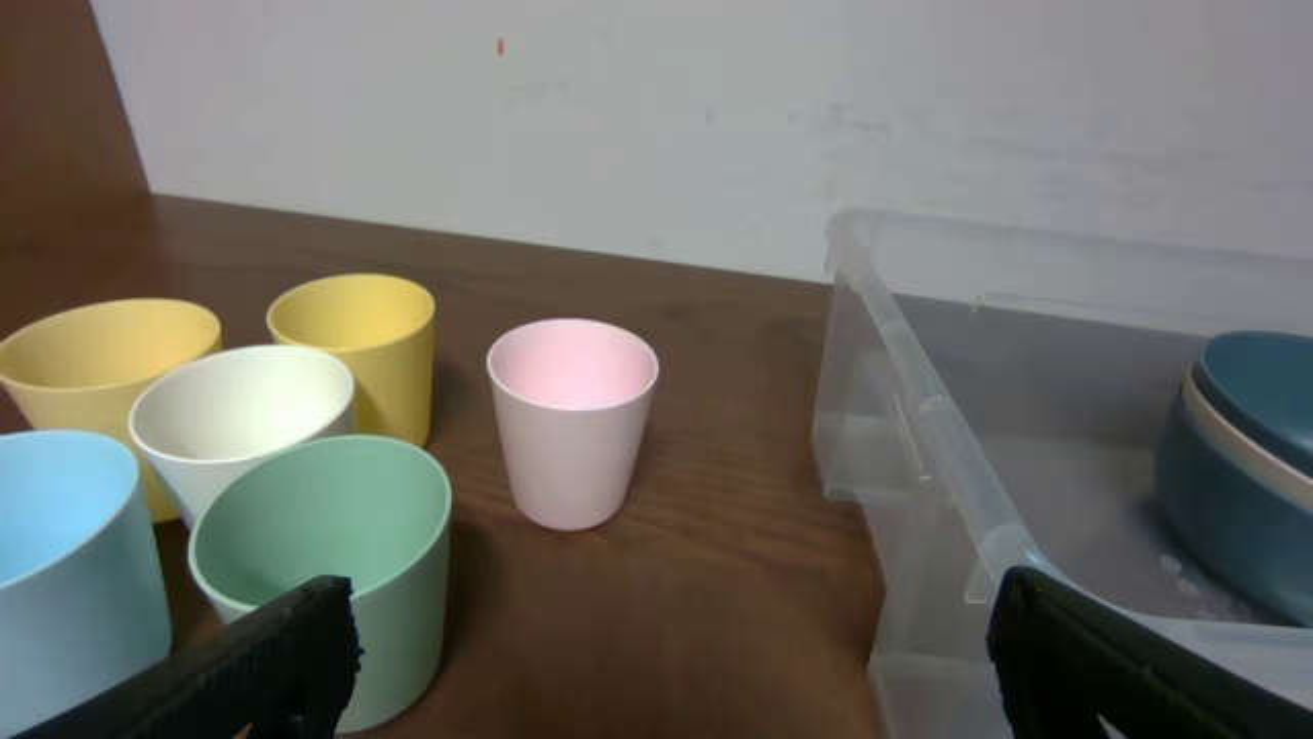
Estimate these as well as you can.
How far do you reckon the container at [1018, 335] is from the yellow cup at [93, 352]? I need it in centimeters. Around 47.9 centimeters.
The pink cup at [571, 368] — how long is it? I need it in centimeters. Best guess, 10.3 centimeters.
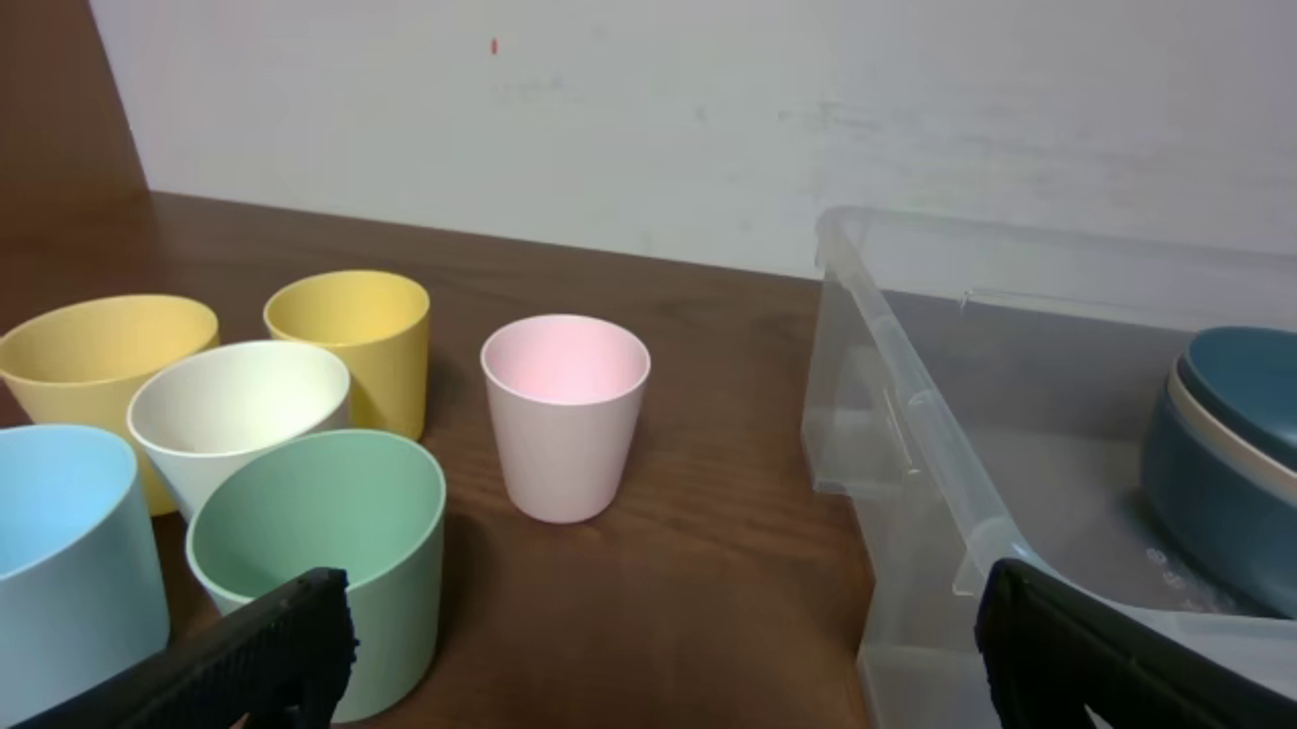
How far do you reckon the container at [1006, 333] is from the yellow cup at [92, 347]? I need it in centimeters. Around 48.0 centimeters.
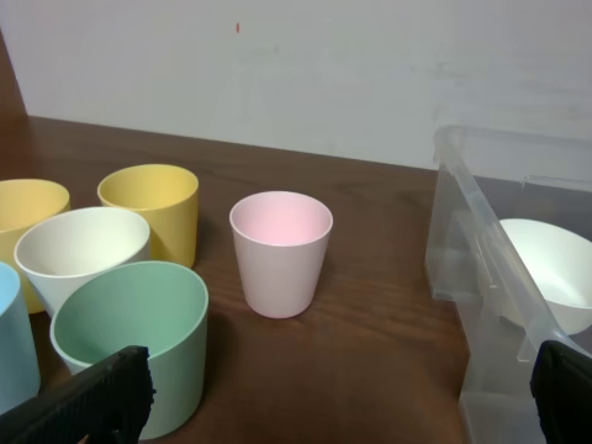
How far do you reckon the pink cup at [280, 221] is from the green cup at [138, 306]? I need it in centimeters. Around 13.0 centimeters.
